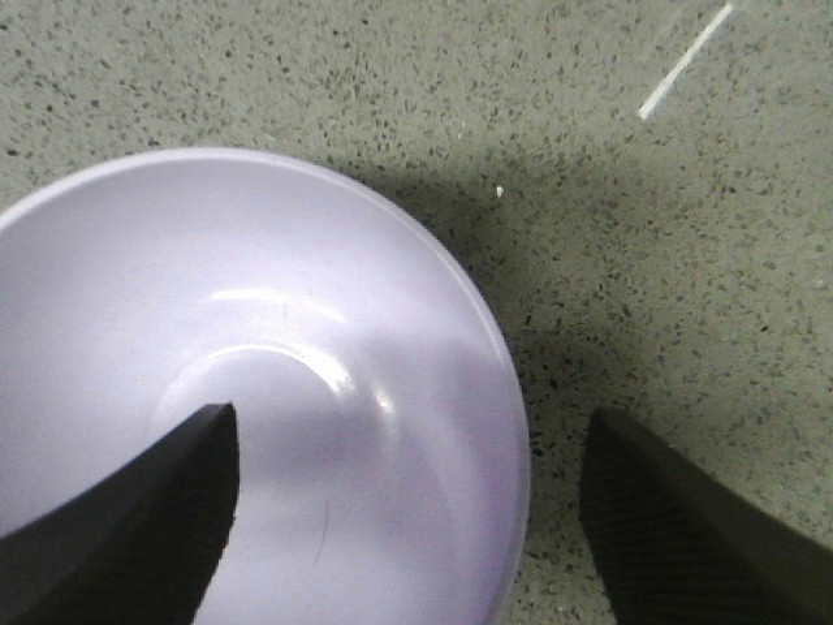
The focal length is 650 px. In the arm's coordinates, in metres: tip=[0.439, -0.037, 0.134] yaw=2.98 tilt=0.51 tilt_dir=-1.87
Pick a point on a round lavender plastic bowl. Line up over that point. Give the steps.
Round lavender plastic bowl: pixel (195, 298)
Where the gripper would land: (397, 430)
Error right in the picture ≈ -0.056 m
Error up in the picture ≈ 0.034 m
Picture right, in the arm's axes = (cos(yaw), sin(yaw)) = (cos(2.98), sin(2.98)) = (-0.987, 0.161)
Picture up, in the arm's axes = (-sin(yaw), cos(yaw)) = (-0.161, -0.987)
Move = error right · picture right + error up · picture up = -0.056 · (-0.987, 0.161) + 0.034 · (-0.161, -0.987) = (0.050, -0.043) m
Goal = tip + move = (0.439, -0.037) + (0.050, -0.043) = (0.489, -0.080) m
Length of the move = √(0.050² + (-0.043)²) = 0.066 m
Lined up to begin with (within 0.02 m)? 0.066 ≥ 0.02, so no
